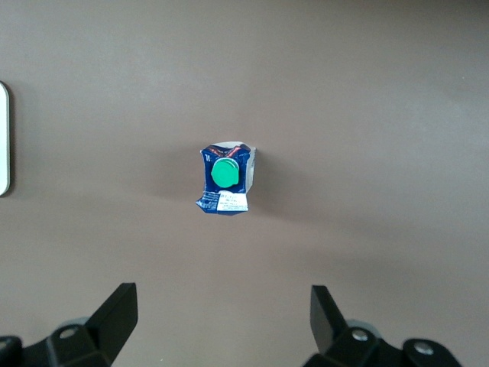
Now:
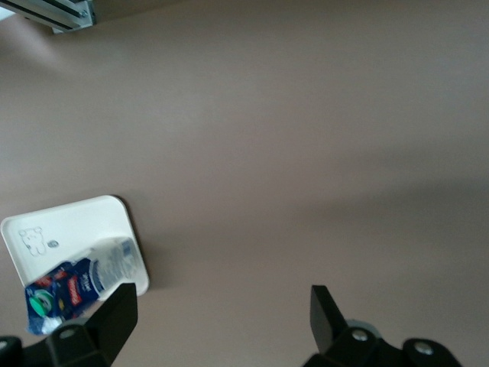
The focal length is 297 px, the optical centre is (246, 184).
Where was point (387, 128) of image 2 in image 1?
[289, 118]
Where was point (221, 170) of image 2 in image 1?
[125, 100]
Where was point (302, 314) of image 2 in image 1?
[157, 270]
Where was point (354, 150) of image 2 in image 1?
[254, 127]
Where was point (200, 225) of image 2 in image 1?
[85, 148]
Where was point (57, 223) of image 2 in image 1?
out of view
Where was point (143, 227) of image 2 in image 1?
[23, 130]
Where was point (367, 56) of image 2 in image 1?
[293, 45]
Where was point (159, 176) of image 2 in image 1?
[59, 82]
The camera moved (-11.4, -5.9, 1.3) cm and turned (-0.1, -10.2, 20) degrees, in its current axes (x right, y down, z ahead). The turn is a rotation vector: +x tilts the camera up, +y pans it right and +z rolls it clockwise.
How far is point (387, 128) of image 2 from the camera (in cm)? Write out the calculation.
Same point in image 1: (289, 118)
Lens distortion: small
With the camera's turn undone = (289, 118) rotated by (0.1, 10.2, -20) degrees = (317, 95)
Disparity in x = 317 - 387 = -70 px
Pixels from centre = 317 - 246 = 71 px
Depth = (focal length * move right - pixels from centre * move ahead) / disparity = (297 * (-11.4) - 71 * 1.3) / (-70) = (-3385.8 - 92.3) / (-70) = -3478.1 / (-70) = 49.7 cm
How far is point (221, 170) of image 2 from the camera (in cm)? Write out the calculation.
Same point in image 1: (125, 100)
Lens distortion: small
With the camera's turn undone = (125, 100) rotated by (0.1, 10.2, -20) degrees = (162, 139)
Disparity in x = 162 - 221 = -59 px
Pixels from centre = 162 - 246 = -84 px
Depth = (focal length * move right - pixels from centre * move ahead) / disparity = (297 * (-11.4) - (-84) * 1.3) / (-59) = (-3385.8 - (-109.2)) / (-59) = -3276.6 / (-59) = 55.5 cm
